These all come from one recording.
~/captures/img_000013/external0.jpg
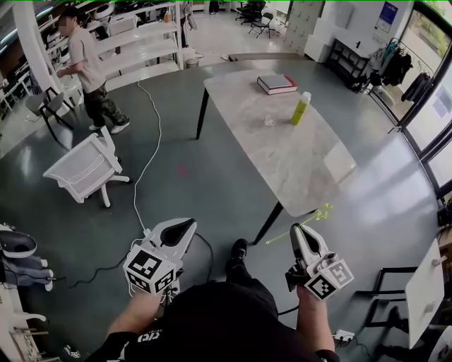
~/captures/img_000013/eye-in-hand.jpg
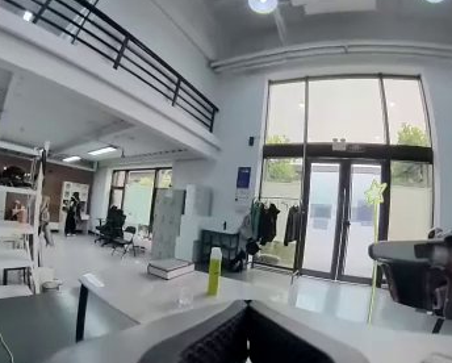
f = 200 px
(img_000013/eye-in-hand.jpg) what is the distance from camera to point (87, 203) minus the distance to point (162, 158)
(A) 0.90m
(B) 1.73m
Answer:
A
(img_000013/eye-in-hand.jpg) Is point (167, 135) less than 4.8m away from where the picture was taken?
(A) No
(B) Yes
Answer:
B
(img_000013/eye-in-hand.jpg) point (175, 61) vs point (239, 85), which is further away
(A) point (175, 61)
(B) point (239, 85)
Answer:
B
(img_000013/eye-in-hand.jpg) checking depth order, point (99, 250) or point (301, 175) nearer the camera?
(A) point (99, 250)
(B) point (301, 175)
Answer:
B
